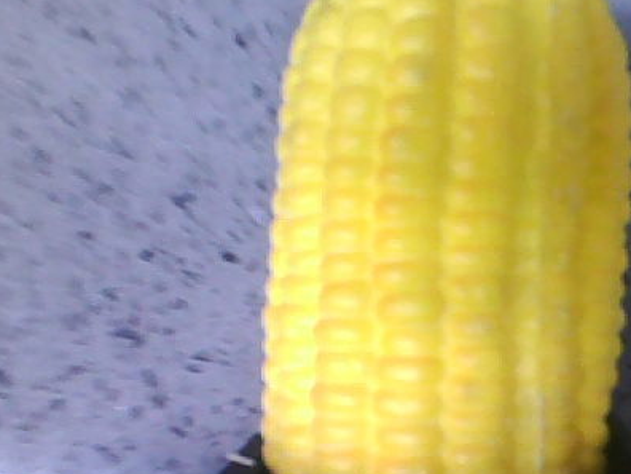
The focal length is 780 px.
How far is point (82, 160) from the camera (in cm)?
15.8
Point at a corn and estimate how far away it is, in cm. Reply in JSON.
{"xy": [442, 323], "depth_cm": 9.0}
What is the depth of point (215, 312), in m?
0.16
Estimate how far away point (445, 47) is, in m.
0.10
